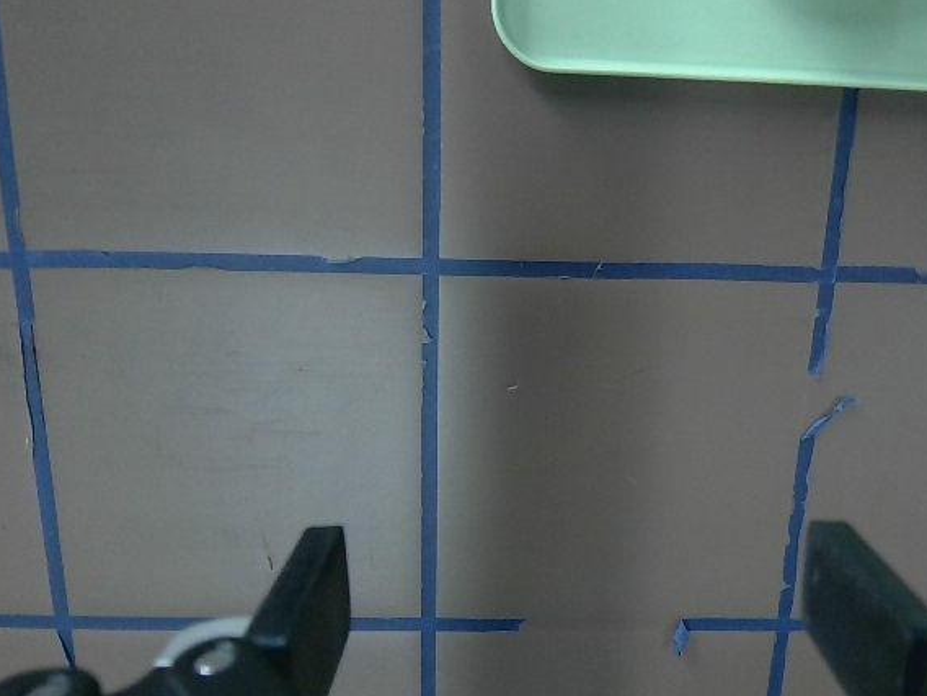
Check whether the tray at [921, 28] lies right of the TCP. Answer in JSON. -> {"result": true}
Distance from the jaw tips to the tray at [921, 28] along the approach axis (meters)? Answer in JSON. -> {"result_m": 0.315}
